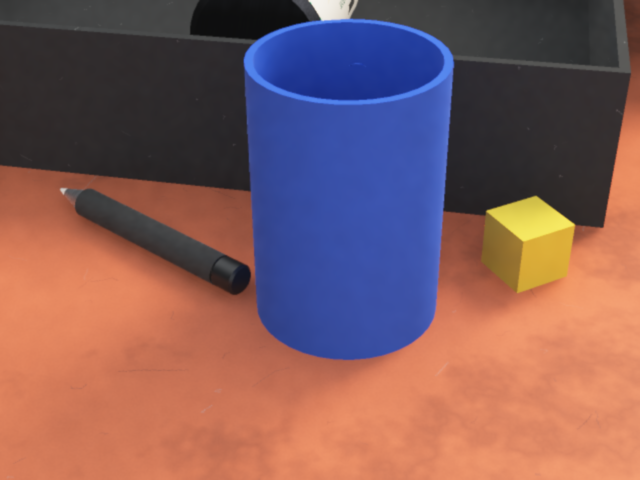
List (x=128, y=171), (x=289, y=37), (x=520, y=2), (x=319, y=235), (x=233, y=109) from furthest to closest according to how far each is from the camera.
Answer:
(x=520, y=2) → (x=128, y=171) → (x=233, y=109) → (x=289, y=37) → (x=319, y=235)

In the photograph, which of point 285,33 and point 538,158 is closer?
point 285,33

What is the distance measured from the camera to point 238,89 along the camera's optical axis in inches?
17.75

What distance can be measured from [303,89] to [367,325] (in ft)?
0.307

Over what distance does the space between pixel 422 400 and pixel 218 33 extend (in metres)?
0.249

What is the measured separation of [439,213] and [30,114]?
22.0 cm

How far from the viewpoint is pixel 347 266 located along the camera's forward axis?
35.4cm

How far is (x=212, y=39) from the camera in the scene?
0.442 metres

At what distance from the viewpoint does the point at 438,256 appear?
1.256 ft

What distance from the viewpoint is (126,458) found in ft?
1.105

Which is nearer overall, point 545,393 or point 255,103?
point 255,103

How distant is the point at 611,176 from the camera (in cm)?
43.6

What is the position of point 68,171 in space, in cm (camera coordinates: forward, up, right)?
(49.5, 3.4, -12.3)

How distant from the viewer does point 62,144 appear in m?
0.487

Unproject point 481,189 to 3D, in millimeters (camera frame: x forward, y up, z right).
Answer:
(453, 23, 72)

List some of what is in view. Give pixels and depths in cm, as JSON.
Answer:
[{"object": "marker", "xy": [161, 240], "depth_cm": 42.5}]

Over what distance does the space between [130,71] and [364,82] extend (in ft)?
0.408

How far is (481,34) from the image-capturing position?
629 millimetres
